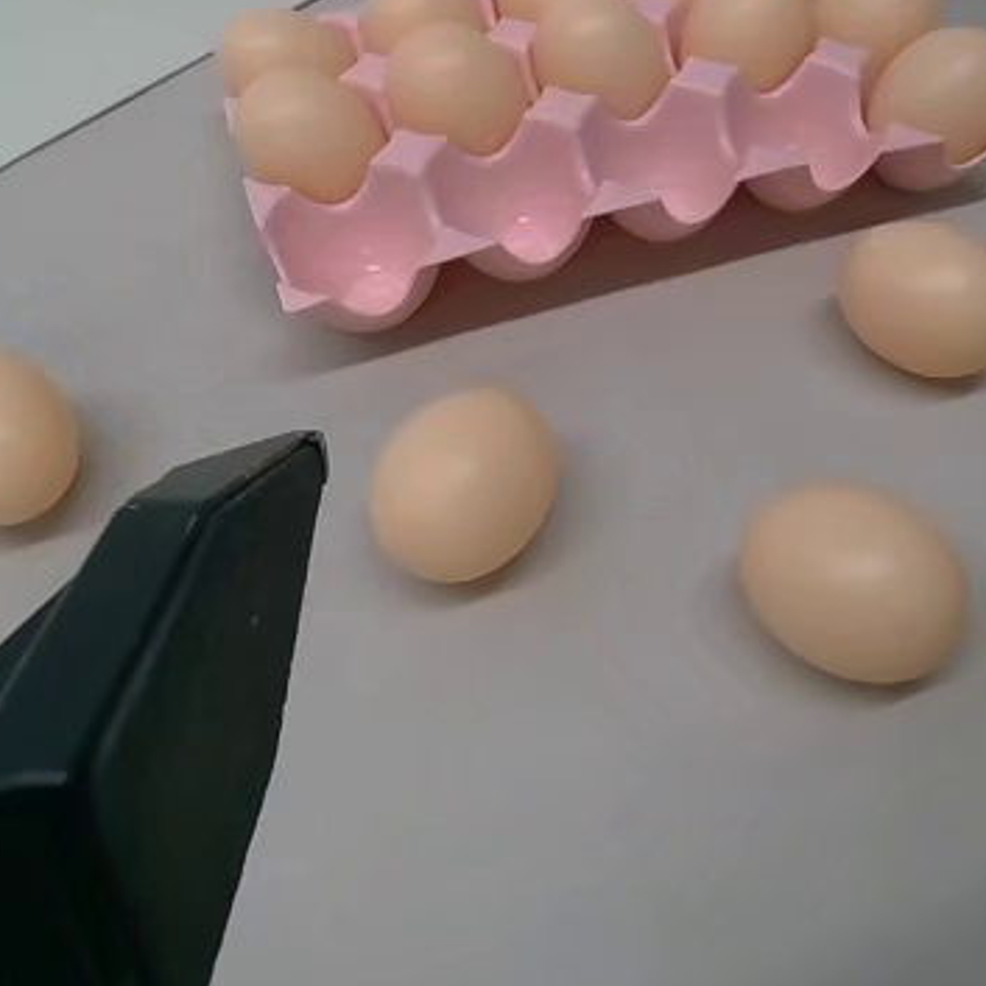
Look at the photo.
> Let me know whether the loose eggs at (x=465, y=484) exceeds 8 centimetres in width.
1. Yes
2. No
2
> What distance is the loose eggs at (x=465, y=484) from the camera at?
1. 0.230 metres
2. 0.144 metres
1
